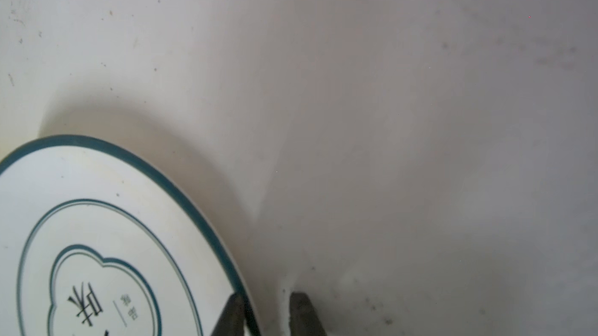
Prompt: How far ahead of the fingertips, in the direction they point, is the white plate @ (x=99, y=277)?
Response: approximately 34 millimeters

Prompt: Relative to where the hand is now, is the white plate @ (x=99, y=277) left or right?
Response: left

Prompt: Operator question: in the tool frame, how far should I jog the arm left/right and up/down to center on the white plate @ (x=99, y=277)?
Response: left 77 millimeters / down 26 millimeters

